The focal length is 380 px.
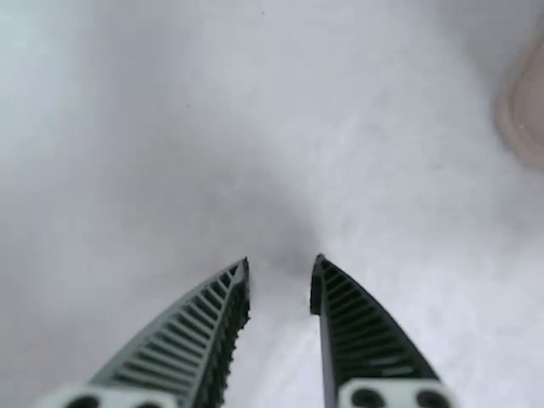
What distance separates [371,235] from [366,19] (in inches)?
2.85

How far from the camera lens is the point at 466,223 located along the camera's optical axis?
0.129m

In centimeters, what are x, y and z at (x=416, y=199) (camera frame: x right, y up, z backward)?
(4.9, 0.2, -13.0)

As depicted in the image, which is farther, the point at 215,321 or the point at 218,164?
the point at 218,164

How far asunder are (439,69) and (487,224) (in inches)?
2.12

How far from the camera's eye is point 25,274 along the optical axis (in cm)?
14.6

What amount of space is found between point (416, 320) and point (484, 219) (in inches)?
1.60

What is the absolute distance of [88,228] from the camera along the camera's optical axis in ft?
0.467

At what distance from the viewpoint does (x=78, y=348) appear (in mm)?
145

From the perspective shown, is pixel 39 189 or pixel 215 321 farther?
pixel 39 189

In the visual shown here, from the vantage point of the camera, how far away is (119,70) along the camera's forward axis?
0.455 ft

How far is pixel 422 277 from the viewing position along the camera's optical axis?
0.429ft

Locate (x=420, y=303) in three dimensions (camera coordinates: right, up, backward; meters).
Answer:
(0.050, -0.034, -0.131)

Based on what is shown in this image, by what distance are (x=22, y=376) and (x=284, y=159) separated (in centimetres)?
13.1

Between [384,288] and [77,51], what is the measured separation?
0.454 feet

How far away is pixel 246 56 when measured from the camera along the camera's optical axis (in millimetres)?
134

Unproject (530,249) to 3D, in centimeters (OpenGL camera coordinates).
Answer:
(8.5, -1.5, -12.7)

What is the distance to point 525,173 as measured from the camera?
12.6 centimetres

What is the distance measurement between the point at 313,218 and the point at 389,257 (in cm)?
2.9

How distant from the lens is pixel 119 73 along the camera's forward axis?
13.9 centimetres
